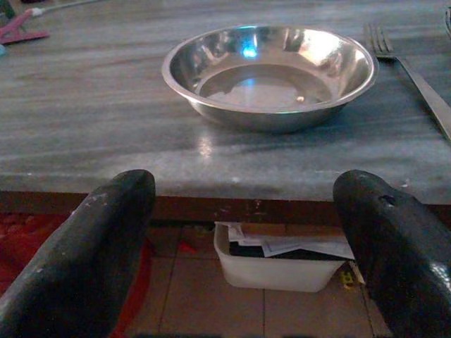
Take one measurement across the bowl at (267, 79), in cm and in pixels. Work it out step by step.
Physical size ≈ 13.3 cm
Opposite edges: (164, 79), (375, 79)
Size in pixels = 375 - 164 = 211 px
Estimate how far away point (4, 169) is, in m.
0.18
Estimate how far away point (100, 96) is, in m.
0.24
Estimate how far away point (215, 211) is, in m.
0.17
